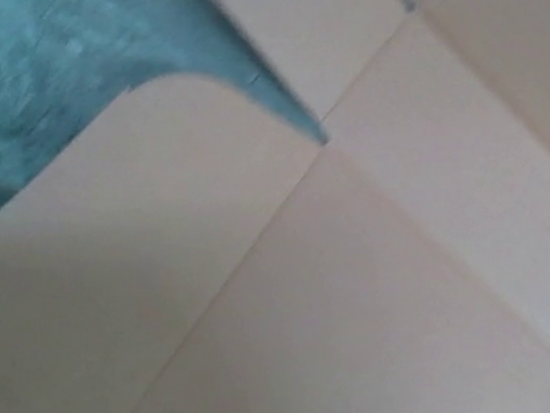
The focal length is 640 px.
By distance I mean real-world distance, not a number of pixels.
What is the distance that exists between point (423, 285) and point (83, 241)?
0.246ft

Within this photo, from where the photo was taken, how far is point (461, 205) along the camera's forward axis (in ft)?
0.525

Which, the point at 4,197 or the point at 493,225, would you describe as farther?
the point at 493,225

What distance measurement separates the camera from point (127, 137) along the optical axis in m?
0.128

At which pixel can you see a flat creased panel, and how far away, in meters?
(501,234), 0.163 meters

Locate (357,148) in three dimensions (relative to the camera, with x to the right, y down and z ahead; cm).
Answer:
(1.9, -1.3, 15.1)

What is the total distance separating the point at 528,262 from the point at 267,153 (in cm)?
7.8

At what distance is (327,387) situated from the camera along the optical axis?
5.11 inches

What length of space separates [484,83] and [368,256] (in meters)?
0.067

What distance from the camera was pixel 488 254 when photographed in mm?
159

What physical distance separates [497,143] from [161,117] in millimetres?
92

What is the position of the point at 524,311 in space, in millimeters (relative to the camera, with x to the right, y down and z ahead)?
(66, 27, 159)

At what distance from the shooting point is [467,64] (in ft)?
0.571

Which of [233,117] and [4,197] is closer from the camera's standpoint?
[4,197]

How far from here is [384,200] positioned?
0.492 feet

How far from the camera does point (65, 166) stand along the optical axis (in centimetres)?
12.2

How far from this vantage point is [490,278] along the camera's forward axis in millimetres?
157

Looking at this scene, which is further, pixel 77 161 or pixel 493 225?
pixel 493 225
